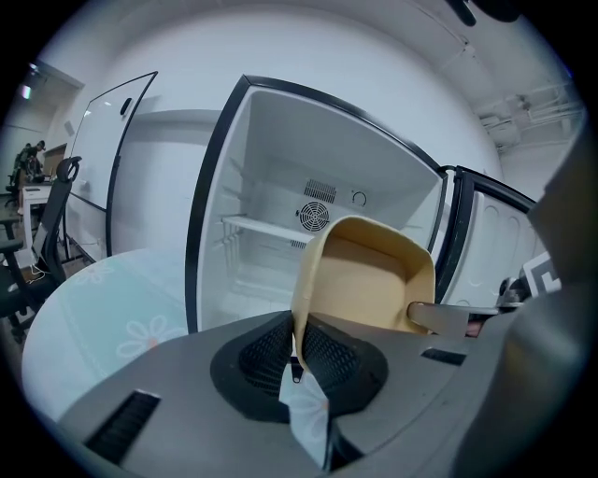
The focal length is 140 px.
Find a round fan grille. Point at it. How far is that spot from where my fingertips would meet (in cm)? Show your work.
Where the fingertips would meet: at (309, 304), depth ≈ 11.0 cm
Round fan grille: at (314, 213), depth ≈ 38.1 cm
Ahead = object depth − fingertip depth = 38.1 − 11.0 = 27.1 cm
Right of the fingertips ≈ 3.3 cm
Down from the fingertips ≈ -12.5 cm
Straight-line distance = √(ahead² + right² + down²) = √(27.1² + 3.3² + (-12.5)²) = 30.0 cm
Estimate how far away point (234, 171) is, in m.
0.188
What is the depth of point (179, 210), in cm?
68.5
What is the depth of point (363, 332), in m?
0.068
